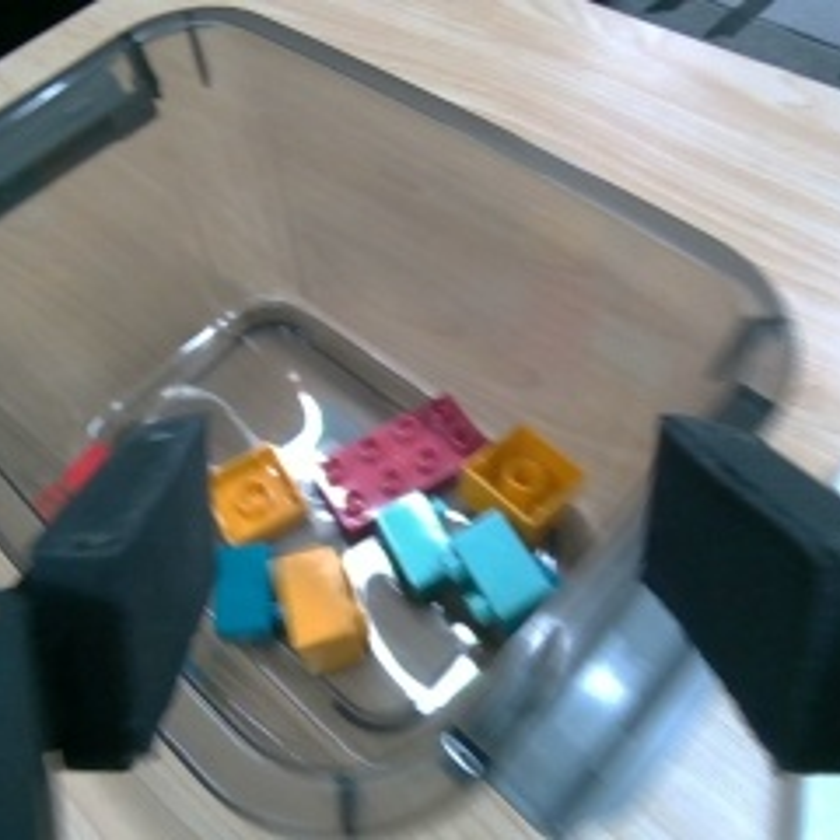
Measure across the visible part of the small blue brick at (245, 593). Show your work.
Real span ~ 3.1 cm
Endpoints: (245, 547), (245, 638)
Span in pixels = 638 - 547 = 91 px
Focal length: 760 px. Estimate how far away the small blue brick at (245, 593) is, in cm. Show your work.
Depth = focal length * real span / span in pixels = 760 * 3.1 / 91 = 25.9 cm
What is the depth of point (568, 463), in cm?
26.3
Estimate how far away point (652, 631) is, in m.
0.159
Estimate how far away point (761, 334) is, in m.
0.167
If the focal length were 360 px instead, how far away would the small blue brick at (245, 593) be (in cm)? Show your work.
Depth = focal length * real span / span in pixels = 360 * 3.1 / 91 = 12.3 cm
